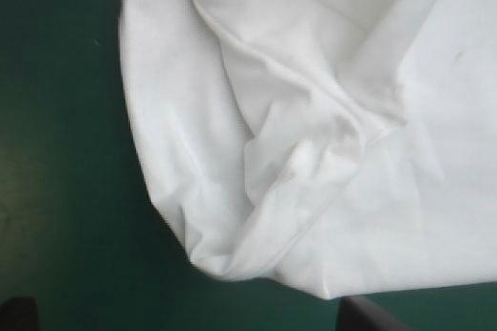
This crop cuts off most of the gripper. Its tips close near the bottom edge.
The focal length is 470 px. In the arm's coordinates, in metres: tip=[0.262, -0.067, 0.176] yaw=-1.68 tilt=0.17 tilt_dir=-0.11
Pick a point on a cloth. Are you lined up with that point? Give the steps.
Cloth: at (315, 136)
Spot straight below the gripper: (189, 234)
Gap right in the image ≈ 0.056 m
Gap up in the image ≈ 0.042 m
Image right, in the arm's axes = (cos(yaw), sin(yaw)) = (cos(-1.68), sin(-1.68)) = (-0.109, -0.994)
Image up, in the arm's axes = (-sin(yaw), cos(yaw)) = (0.994, -0.109)
Move = gap right × image right + gap up × image up = 0.056 × (-0.109, -0.994) + 0.042 × (0.994, -0.109) = (0.036, -0.060) m
New position = tip + move = (0.262, -0.067) + (0.036, -0.060) = (0.298, -0.127) m
Length of the move = √(0.036² + (-0.060)²) = 0.070 m
Lined up (within 0.02 m)? 0.070 ≥ 0.02, so no
